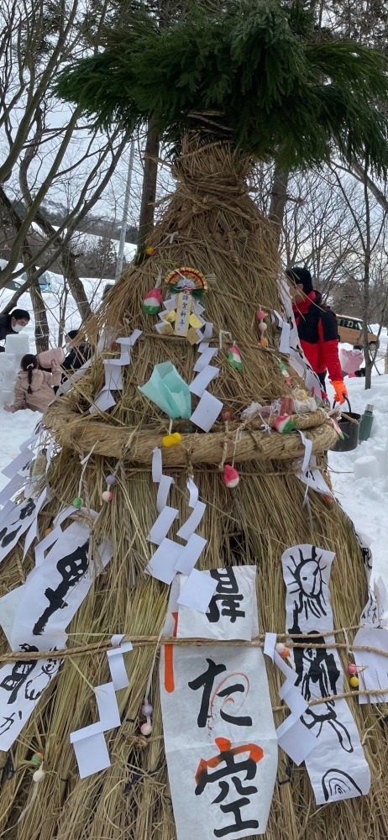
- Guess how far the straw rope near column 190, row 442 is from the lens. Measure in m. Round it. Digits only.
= 2.5
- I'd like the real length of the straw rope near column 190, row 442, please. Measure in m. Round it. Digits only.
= 0.9
